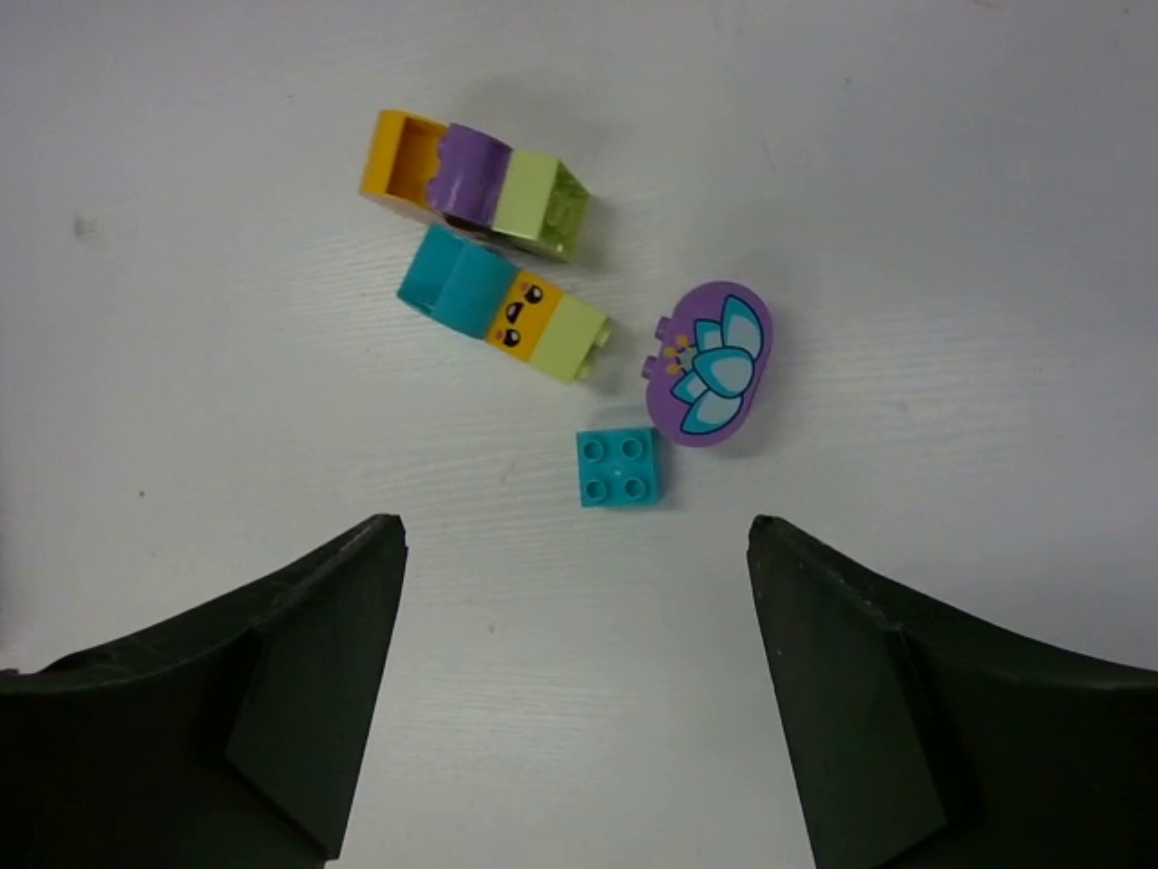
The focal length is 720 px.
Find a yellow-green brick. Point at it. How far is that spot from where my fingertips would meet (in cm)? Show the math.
Where the fingertips would meet: pixel (573, 531), depth: about 14.9 cm
Yellow-green brick: pixel (576, 330), depth: about 27.5 cm
Ahead = object depth - fingertip depth = 27.5 - 14.9 = 12.6 cm
Right of the fingertips: about 0.1 cm
Down from the fingertips: about -6.0 cm
Straight-line distance = sqrt(ahead^2 + right^2 + down^2) = sqrt(12.6^2 + 0.1^2 + (-6.0)^2) = 14.0 cm
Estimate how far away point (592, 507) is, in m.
0.291
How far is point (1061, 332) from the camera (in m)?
0.260
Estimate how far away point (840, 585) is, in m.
0.101
